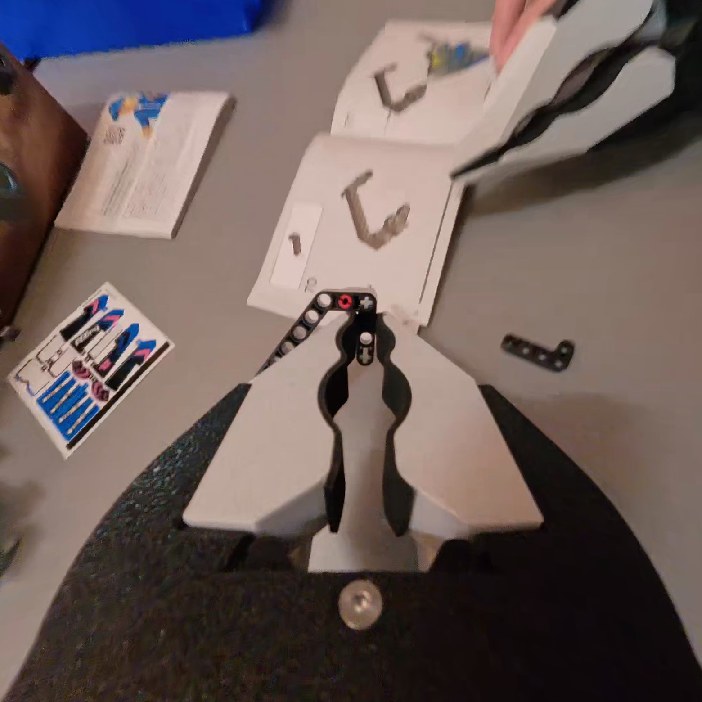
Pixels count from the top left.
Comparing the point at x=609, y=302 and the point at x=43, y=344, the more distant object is the point at x=43, y=344.
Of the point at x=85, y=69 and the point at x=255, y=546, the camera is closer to the point at x=255, y=546.
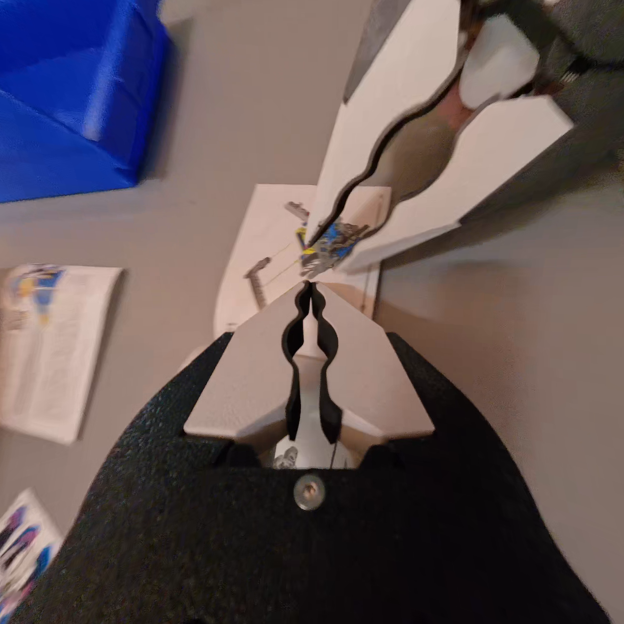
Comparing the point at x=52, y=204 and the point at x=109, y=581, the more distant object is the point at x=52, y=204.
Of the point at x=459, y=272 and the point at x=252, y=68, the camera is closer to the point at x=459, y=272.
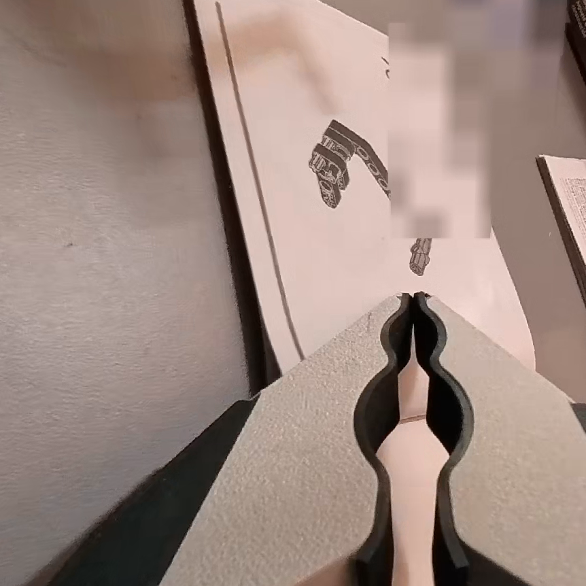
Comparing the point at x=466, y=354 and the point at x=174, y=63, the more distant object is the point at x=174, y=63.
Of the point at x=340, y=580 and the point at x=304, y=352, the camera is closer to the point at x=340, y=580.
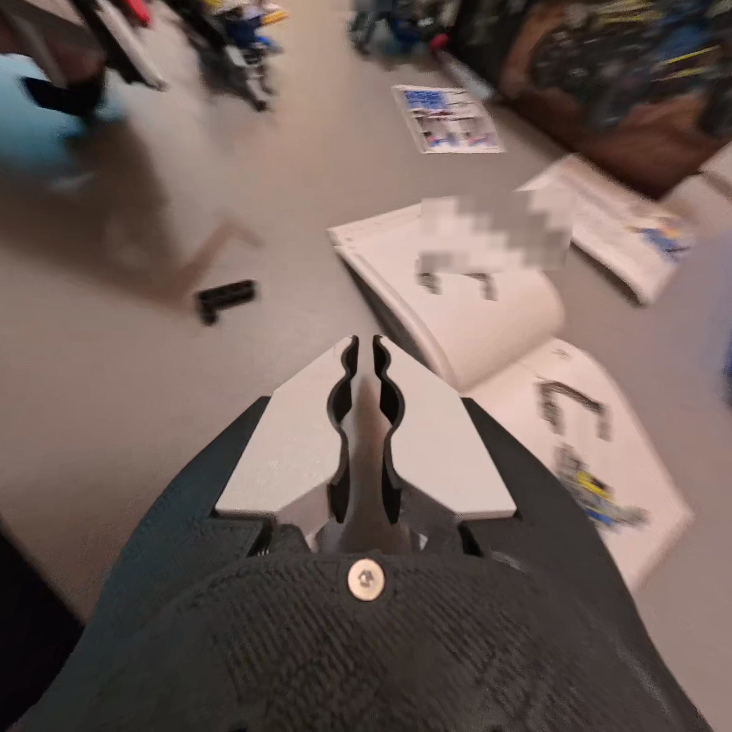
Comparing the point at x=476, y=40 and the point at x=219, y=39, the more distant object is the point at x=476, y=40.
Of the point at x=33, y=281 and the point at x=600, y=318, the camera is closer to the point at x=33, y=281.
